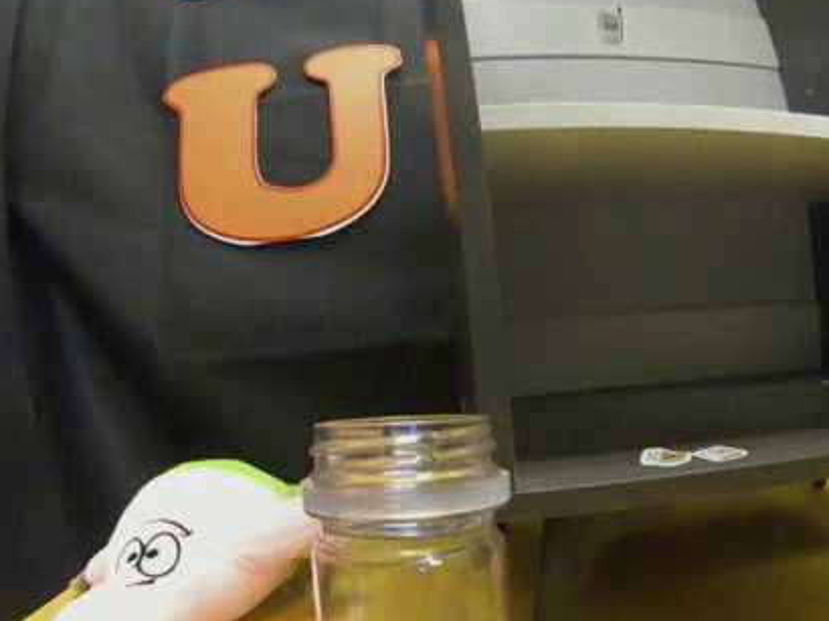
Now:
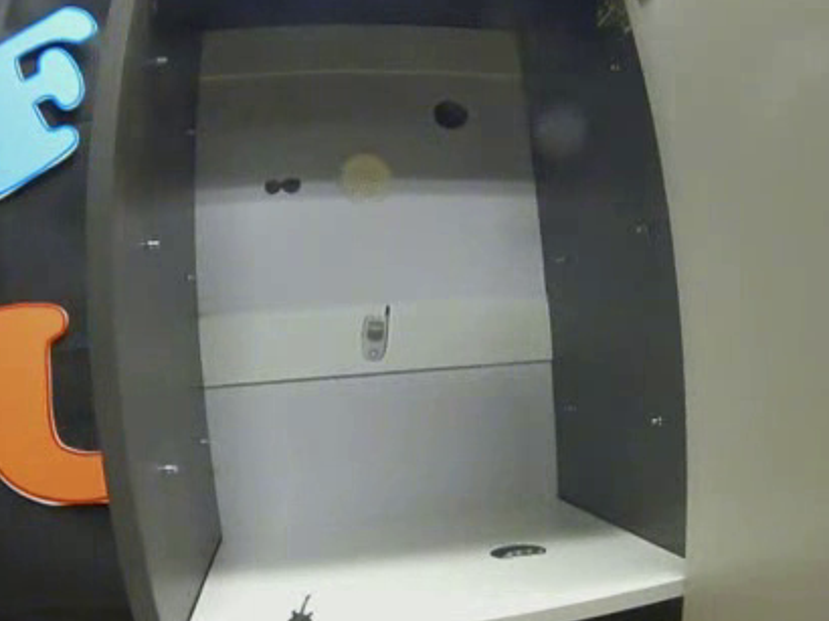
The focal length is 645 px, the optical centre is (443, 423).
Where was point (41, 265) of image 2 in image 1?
[247, 38]
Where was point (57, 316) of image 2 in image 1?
[267, 72]
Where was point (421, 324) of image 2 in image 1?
[652, 24]
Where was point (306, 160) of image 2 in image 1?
out of view
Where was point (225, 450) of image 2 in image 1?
hidden
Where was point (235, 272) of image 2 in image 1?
out of view
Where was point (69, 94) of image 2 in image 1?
out of view
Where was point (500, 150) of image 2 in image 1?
out of view
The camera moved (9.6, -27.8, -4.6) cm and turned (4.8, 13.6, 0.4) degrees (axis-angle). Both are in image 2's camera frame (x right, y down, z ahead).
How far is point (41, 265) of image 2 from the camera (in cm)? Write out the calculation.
Match in image 1: (247, 38)
Lens distortion: too large to triangulate
Estimated depth ≈ 66.0 cm
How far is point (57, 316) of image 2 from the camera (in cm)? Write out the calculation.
Match in image 1: (267, 72)
Lens distortion: too large to triangulate
Estimated depth ≈ 66.1 cm
